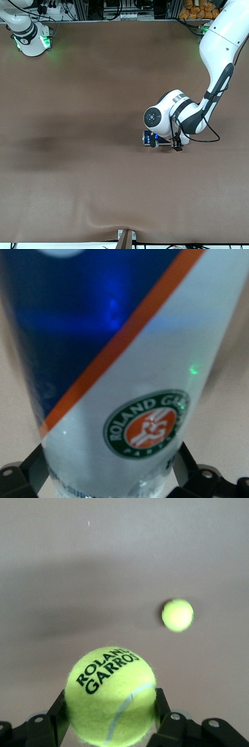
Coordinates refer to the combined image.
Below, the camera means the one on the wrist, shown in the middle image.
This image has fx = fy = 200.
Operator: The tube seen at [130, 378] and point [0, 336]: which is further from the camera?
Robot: point [0, 336]
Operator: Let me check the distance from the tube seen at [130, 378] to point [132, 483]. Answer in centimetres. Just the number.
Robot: 5.1
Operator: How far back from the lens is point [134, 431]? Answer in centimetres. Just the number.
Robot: 6.2
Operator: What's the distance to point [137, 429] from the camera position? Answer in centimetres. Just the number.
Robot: 6.1
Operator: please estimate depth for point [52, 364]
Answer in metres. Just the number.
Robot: 0.061
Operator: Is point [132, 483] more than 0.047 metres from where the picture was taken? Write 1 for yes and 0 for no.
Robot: 1
